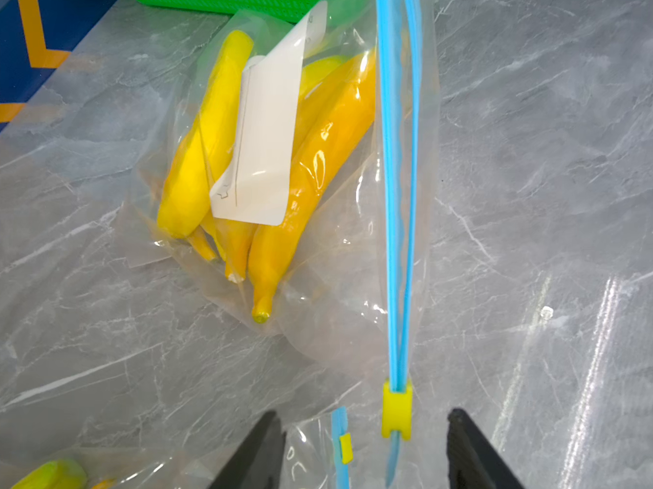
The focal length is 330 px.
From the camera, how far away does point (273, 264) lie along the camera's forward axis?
0.236m

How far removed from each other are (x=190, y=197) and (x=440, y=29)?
28.0 cm

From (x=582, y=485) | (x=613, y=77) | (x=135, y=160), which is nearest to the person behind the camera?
(x=582, y=485)

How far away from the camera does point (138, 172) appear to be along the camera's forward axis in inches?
13.64

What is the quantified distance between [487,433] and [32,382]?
0.350 m

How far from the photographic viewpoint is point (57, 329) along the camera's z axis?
0.308m

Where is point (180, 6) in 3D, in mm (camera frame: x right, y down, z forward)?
(-168, -265, 409)

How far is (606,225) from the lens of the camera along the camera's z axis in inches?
8.65

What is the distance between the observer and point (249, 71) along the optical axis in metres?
0.223

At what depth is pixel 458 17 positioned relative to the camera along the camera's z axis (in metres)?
0.316

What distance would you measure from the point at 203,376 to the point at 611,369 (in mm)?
284

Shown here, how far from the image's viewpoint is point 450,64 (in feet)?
0.984

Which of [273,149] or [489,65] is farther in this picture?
[489,65]

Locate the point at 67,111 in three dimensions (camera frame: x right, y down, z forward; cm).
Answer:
(-28.2, -13.9, 40.2)

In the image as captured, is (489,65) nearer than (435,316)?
No

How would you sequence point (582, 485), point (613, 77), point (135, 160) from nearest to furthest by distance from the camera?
point (582, 485)
point (613, 77)
point (135, 160)

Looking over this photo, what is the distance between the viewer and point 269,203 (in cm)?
21.7

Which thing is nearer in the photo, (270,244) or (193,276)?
(270,244)

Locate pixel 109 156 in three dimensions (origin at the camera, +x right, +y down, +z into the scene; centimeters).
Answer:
(-21.6, -8.4, 36.3)

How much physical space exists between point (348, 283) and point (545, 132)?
0.203m

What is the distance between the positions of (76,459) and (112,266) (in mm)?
139

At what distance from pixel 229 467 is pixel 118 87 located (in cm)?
43.7

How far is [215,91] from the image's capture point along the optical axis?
25.0 centimetres
